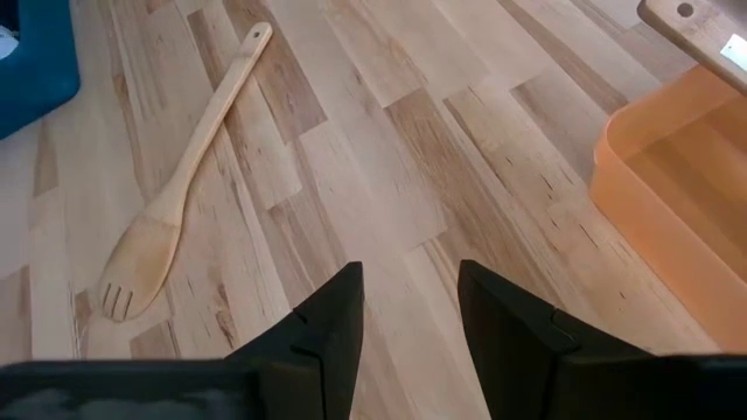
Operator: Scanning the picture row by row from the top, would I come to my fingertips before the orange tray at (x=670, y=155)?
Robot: no
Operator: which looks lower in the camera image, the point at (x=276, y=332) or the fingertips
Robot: the point at (x=276, y=332)
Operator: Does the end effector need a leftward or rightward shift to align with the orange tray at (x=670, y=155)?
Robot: right
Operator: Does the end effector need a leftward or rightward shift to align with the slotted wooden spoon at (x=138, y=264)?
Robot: left
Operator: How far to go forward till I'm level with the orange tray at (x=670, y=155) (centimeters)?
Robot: approximately 14.9 centimeters
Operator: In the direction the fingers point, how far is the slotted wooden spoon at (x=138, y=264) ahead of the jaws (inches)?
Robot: approximately 7.0 inches
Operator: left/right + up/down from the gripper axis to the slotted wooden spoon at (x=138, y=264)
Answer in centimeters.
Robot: 21.3 centimeters left, then 9.7 centimeters down
